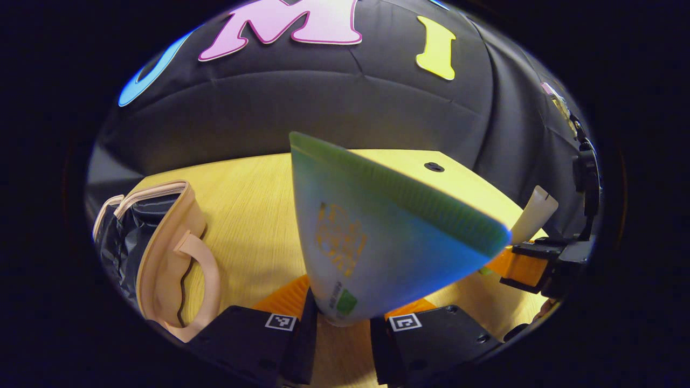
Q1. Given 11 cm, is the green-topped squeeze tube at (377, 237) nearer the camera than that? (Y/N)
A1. Y

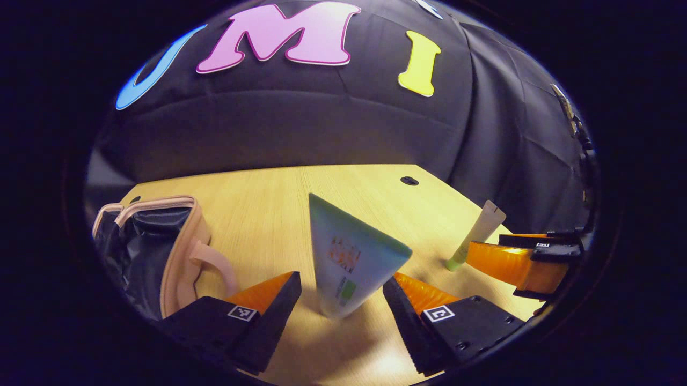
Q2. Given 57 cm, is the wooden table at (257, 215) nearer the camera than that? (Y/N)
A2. Y

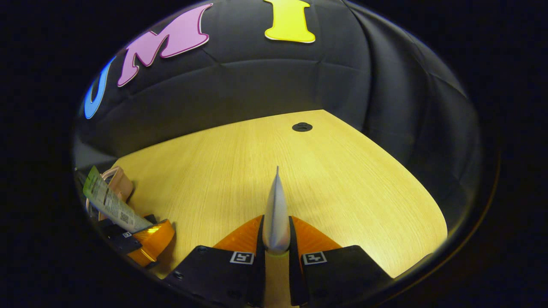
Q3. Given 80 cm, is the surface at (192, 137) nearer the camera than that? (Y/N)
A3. Y

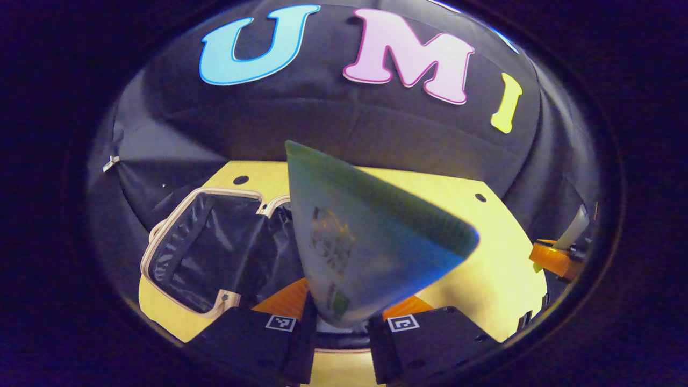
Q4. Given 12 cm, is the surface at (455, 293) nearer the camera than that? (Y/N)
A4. N

